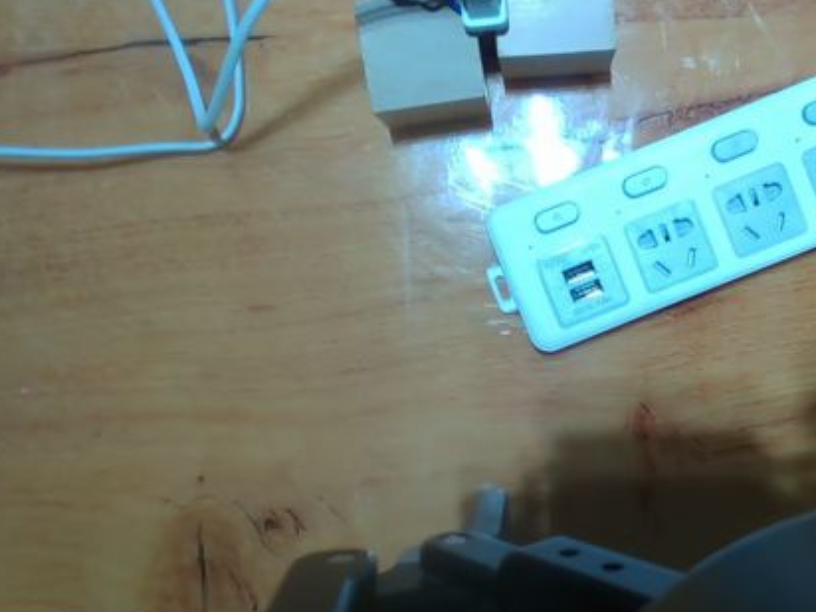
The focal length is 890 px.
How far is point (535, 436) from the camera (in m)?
0.429
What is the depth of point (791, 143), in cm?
39.3
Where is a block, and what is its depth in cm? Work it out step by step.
Pixel: (557, 44)
Endpoints: (509, 9), (612, 3)
Size in pixels = sqrt((612 - 509)^2 + (9 - 3)^2) = 103 px
Actual size: about 4.3 cm
Distance = focal length * actual size / size in pixels = 890 * 4.3 / 103 = 37.2 cm
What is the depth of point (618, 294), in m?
0.397
